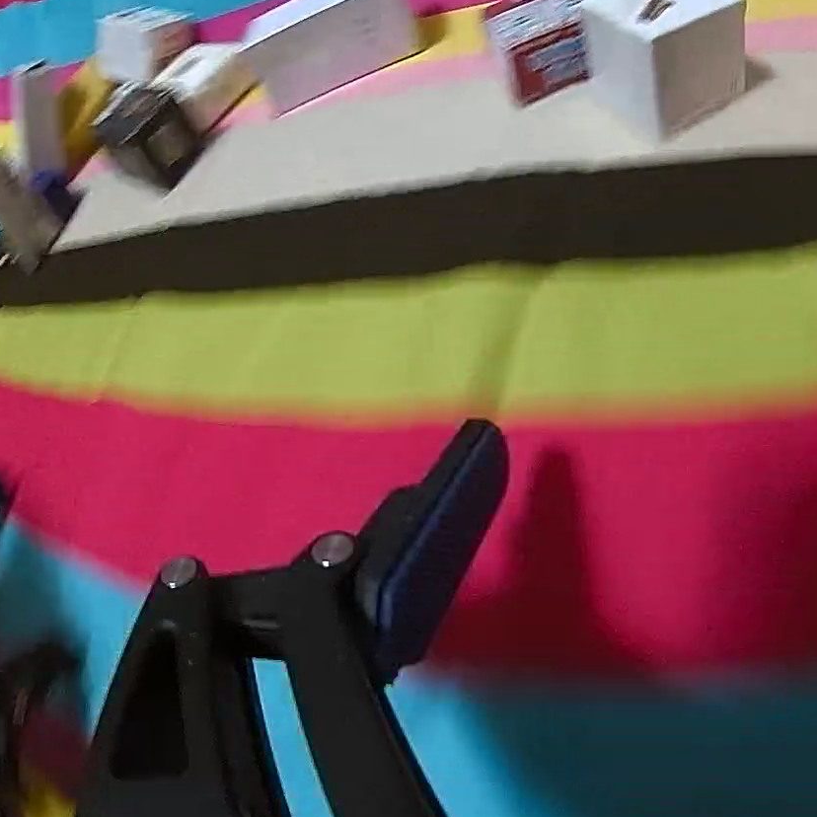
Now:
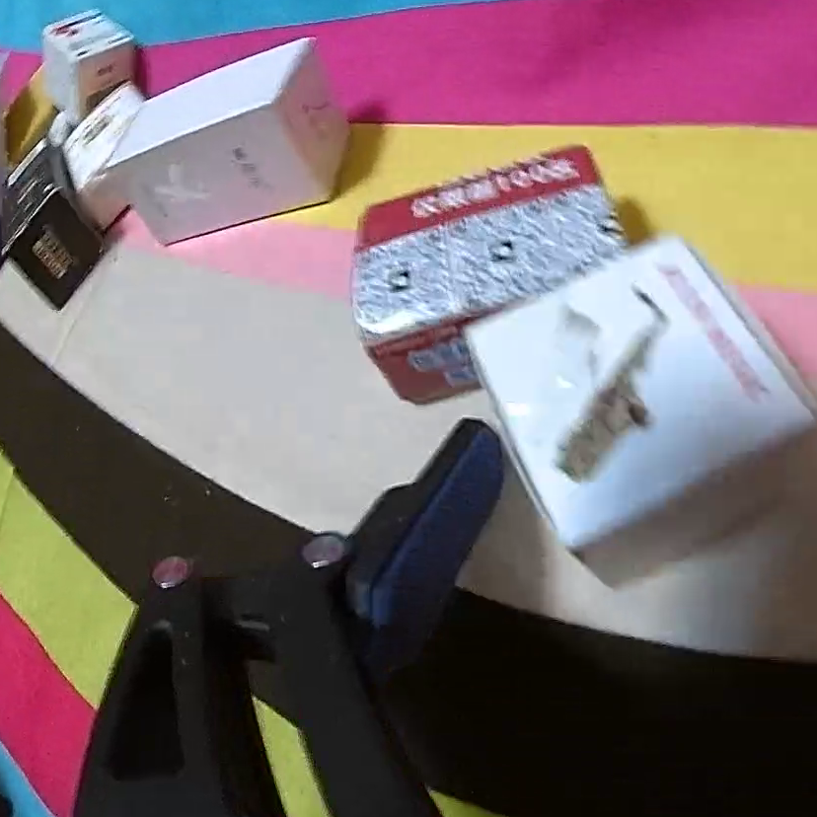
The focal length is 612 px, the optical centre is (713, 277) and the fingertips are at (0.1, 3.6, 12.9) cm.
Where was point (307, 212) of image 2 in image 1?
[402, 62]
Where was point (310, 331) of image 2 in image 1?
[438, 102]
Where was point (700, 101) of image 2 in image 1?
out of view
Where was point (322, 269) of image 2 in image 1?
[434, 73]
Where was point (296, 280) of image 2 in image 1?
[412, 86]
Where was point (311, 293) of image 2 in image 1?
[430, 86]
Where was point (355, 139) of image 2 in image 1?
[425, 24]
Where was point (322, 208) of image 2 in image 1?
[414, 57]
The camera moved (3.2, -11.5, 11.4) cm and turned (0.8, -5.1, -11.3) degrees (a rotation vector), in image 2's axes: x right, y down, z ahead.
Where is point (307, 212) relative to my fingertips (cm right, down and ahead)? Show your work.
In image 1: (402, 62)
Lens distortion: too large to triangulate
Depth by eye ~ 16.8 cm
Right of the camera ~ -13.3 cm
Down from the camera ~ -2.1 cm
From the fingertips = (right, down, depth) - fingertips = (-13.3, -2.1, 16.8) - (0.1, 3.6, 12.9) = (-13.4, -5.7, 3.9) cm
Is that point where the fingertips would close? no
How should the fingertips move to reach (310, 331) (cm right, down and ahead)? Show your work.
In image 1: (438, 102)
Lens distortion: too large to triangulate
Depth by eye ~ 13.9 cm
Right of the camera ~ -10.9 cm
Down from the camera ~ 1.4 cm
From the fingertips = (right, down, depth) - fingertips = (-10.9, 1.4, 13.9) - (0.1, 3.6, 12.9) = (-11.0, -2.2, 1.0) cm
Is that point where the fingertips would close? no
